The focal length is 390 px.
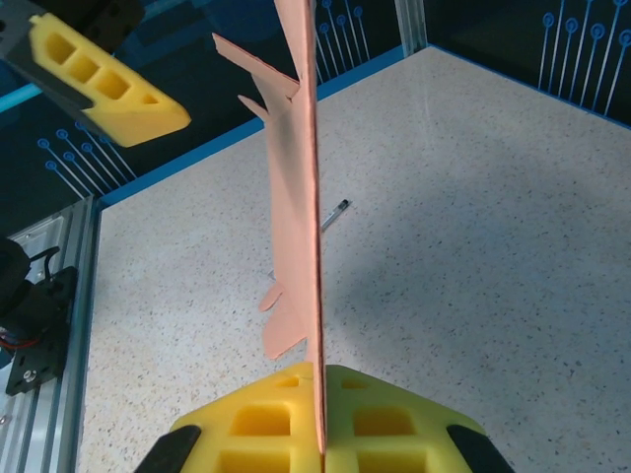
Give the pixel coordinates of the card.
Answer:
(301, 197)

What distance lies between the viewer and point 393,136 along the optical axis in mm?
585

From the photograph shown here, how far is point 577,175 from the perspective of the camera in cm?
42.7

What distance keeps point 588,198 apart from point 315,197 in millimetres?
442

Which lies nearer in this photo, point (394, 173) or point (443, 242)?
point (443, 242)

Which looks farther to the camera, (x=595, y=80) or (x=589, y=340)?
(x=595, y=80)

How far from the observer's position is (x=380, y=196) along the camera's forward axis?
0.504m

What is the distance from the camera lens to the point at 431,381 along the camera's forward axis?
0.329 m

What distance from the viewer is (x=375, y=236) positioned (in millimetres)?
461

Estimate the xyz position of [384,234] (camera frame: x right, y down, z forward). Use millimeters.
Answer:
(79, -8, 459)

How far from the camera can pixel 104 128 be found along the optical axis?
0.557ft

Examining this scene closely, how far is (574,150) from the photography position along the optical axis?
0.453 m

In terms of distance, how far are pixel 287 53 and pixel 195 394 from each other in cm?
63.1

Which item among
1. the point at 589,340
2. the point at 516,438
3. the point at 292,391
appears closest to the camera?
the point at 292,391

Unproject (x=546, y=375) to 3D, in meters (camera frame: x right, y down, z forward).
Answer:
(0.183, 0.108, 0.305)

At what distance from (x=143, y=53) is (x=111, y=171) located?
23.7 centimetres

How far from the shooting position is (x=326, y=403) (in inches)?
2.75

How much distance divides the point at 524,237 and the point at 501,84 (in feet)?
1.030
